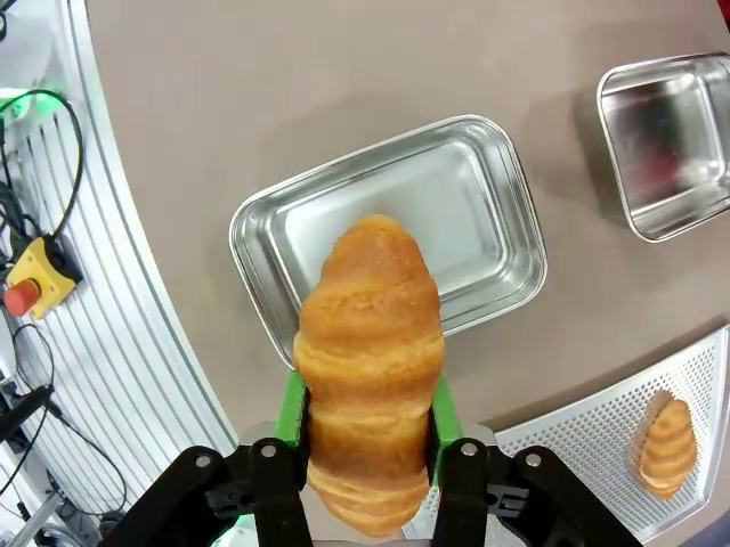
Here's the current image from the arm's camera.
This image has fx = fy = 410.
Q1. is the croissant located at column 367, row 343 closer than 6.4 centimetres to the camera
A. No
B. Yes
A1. A

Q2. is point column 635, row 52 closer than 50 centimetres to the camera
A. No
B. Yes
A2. B

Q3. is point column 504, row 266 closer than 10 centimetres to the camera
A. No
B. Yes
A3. A

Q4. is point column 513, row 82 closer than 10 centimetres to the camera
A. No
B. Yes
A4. A

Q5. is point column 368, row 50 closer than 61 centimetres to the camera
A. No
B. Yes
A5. B

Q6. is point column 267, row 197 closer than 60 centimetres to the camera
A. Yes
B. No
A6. A

